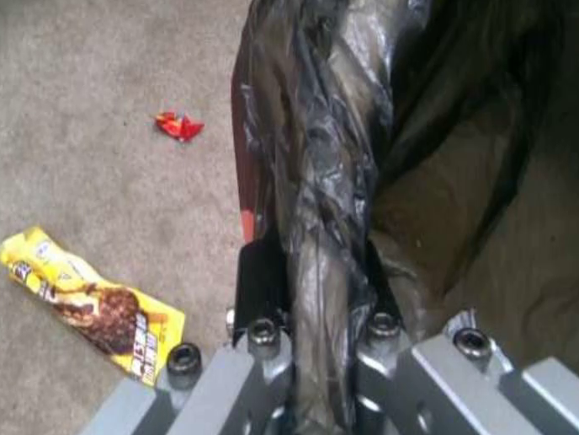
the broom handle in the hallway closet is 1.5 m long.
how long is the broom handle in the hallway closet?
1.5 m long

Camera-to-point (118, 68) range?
about 65.6 centimeters

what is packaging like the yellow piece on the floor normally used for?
wrapping a snack or treat

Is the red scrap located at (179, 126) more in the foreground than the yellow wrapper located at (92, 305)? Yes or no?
no

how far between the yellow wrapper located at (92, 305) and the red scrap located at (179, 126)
about 26.9 centimeters

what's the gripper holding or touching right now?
it's holding a bunched-up piece of dark, see-through plastic.

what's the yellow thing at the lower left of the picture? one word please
wrapper

